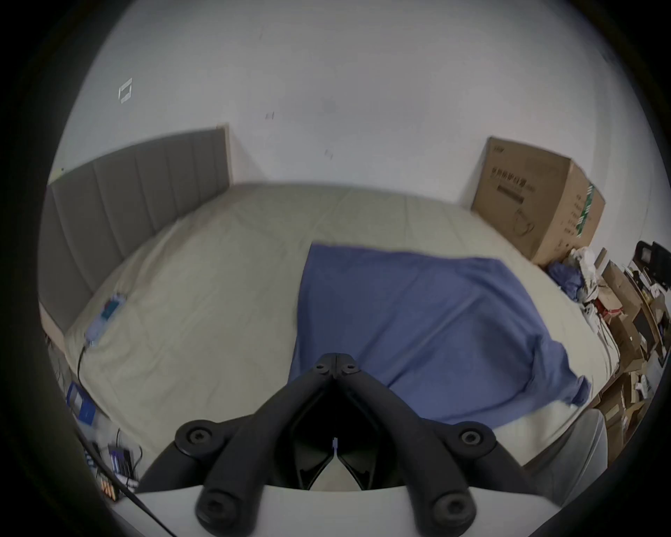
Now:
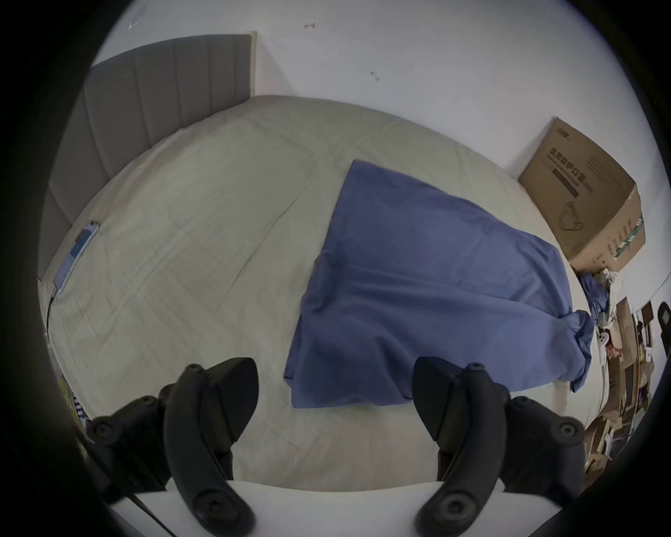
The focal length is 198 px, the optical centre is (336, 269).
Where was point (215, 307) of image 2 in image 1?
[231, 349]
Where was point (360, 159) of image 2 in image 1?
[317, 240]
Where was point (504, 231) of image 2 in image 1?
[443, 264]
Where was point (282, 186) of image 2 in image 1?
[265, 270]
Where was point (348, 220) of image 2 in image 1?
[310, 288]
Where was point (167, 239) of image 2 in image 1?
[191, 311]
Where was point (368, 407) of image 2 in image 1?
hidden
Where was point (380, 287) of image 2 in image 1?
[332, 326]
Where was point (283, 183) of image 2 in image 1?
[265, 268]
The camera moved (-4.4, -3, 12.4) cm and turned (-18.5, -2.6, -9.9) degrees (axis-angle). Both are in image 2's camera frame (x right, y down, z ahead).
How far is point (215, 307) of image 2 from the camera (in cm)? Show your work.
Match in image 1: (231, 349)
Lens distortion: too large to triangulate
Estimated depth ~ 15.9 cm
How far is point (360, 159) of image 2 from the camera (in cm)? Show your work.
Match in image 1: (317, 240)
Lens distortion: too large to triangulate
Estimated depth ~ 35.0 cm
